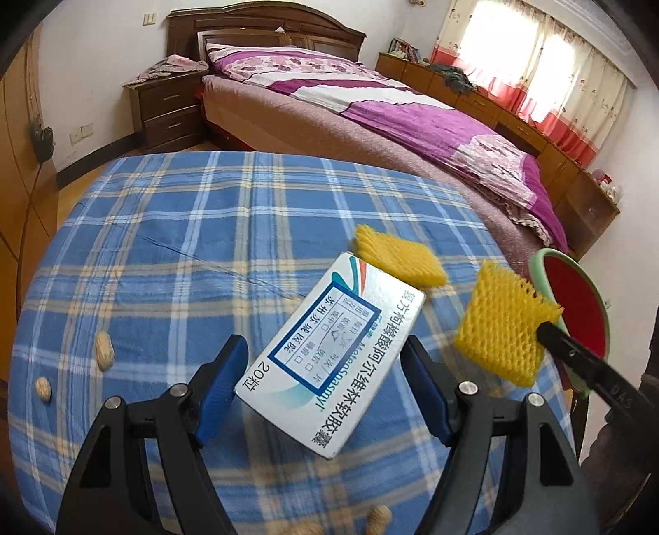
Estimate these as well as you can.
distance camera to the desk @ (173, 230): 20cm
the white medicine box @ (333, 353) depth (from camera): 10cm
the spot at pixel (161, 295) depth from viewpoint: 16cm
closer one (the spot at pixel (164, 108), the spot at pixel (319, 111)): the spot at pixel (319, 111)
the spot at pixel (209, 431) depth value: 7cm
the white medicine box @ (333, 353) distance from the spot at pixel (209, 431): 6cm
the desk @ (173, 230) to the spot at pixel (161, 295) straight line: 7cm
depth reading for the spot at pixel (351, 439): 13cm
